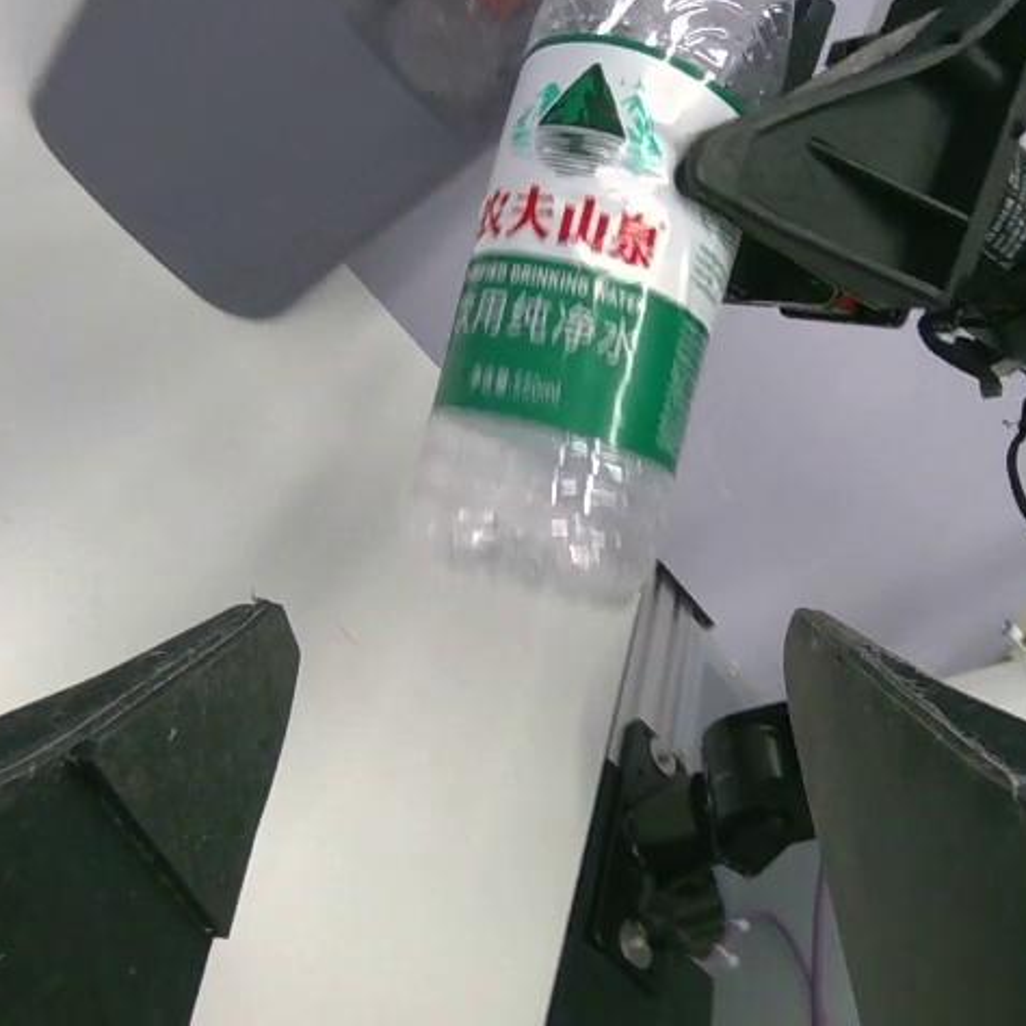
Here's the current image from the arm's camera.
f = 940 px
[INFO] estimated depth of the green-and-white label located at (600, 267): 213mm
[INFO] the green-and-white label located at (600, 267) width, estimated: 61mm
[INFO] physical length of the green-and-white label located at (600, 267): 89mm
